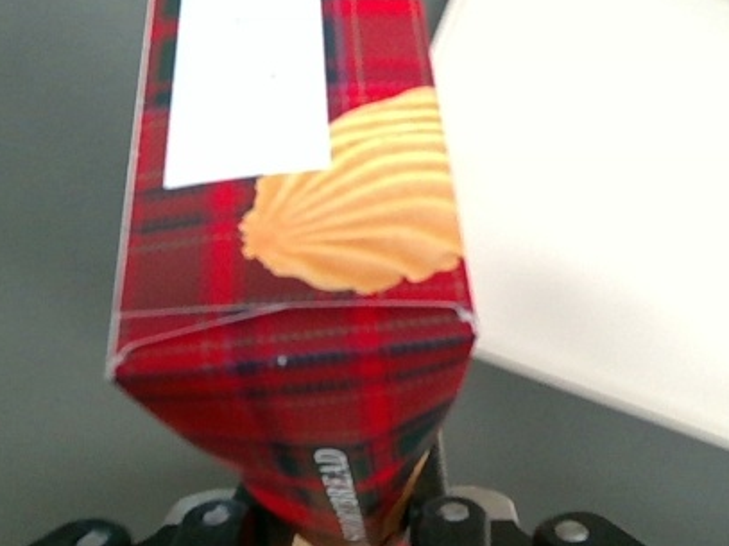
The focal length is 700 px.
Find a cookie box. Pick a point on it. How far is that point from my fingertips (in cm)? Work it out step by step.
Where the fingertips would meet: pixel (345, 450), depth ≈ 16.3 cm
Cookie box: pixel (294, 147), depth ≈ 7.8 cm
Forward = object depth - fingertip depth = 7.8 - 16.3 = -8.5 cm
Right of the fingertips ≈ 0.1 cm
Down from the fingertips ≈ -6.1 cm
Total distance = √(forward² + right² + down²) = √((-8.5)² + 0.1² + (-6.1)²) = 10.5 cm
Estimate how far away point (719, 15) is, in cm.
41.0
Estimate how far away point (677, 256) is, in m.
0.443
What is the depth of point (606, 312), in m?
0.449
